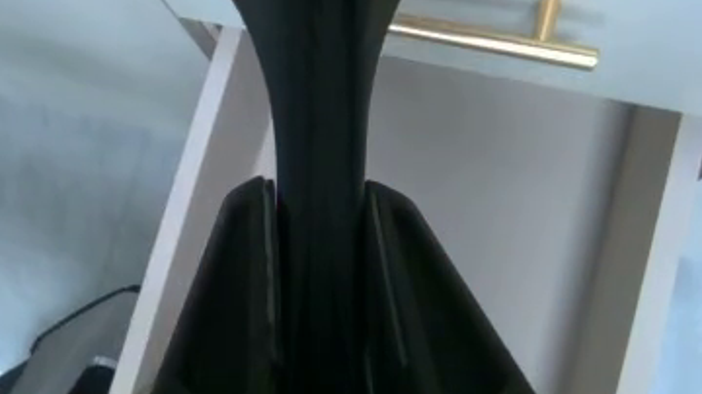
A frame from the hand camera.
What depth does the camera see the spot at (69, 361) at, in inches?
29.6in.
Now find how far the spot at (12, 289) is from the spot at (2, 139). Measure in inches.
10.6in.
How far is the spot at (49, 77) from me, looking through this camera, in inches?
27.9in.
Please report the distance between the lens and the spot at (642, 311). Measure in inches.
17.1in.
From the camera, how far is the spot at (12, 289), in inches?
41.3in.
